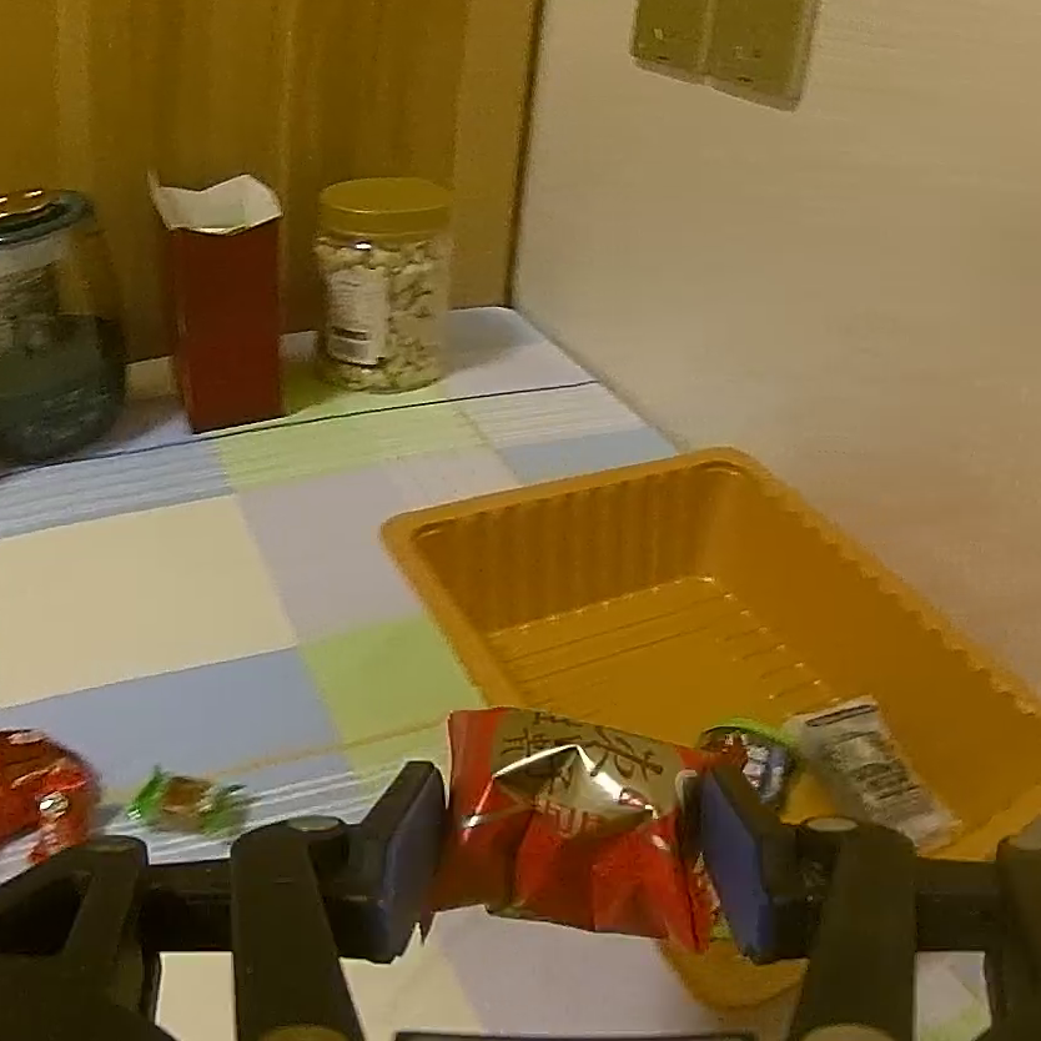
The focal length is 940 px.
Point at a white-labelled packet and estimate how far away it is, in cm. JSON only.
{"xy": [869, 764], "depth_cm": 38.4}
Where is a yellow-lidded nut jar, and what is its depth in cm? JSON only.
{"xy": [383, 285], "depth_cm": 61.0}
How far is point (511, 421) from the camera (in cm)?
64.6
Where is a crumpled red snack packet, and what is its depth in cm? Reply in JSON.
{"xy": [567, 829], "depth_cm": 13.8}
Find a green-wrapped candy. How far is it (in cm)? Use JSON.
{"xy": [182, 800], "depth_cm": 34.4}
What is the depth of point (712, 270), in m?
0.572
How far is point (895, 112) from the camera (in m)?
0.413
